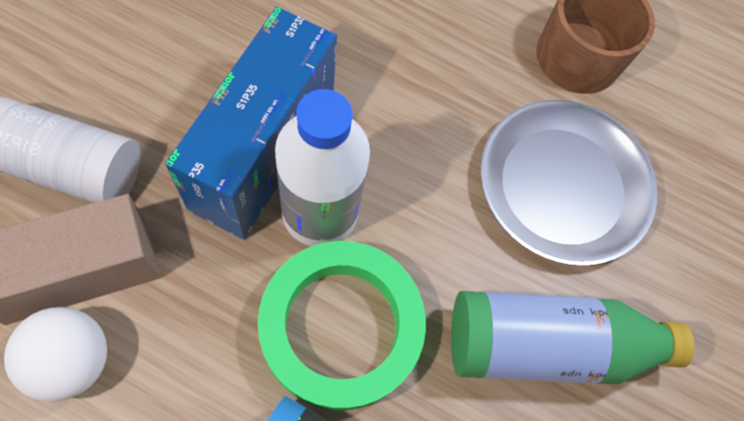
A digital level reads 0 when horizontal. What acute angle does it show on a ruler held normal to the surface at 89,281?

0 degrees

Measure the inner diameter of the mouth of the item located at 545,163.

5.2 in

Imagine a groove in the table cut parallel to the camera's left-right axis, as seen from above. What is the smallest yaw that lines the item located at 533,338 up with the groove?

2 degrees

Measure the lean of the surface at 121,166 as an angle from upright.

0 degrees

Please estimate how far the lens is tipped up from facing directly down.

22 degrees

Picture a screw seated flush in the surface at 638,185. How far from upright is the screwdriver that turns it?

32 degrees

